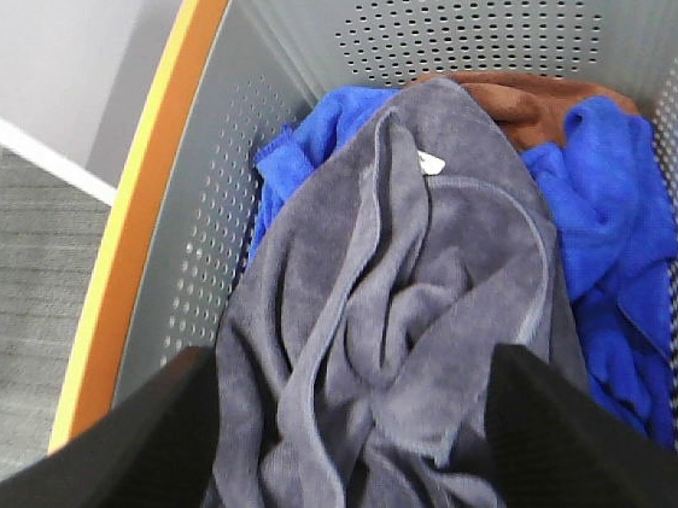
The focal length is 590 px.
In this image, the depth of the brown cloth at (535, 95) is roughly 39.7 centimetres.
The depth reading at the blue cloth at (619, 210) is 31.4 centimetres.
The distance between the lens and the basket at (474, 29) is 37.7 centimetres.
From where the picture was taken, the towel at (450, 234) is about 31.9 centimetres away.
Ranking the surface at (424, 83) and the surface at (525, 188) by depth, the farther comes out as the surface at (424, 83).
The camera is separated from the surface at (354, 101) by 39.4 centimetres.
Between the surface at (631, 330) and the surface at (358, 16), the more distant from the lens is the surface at (358, 16).
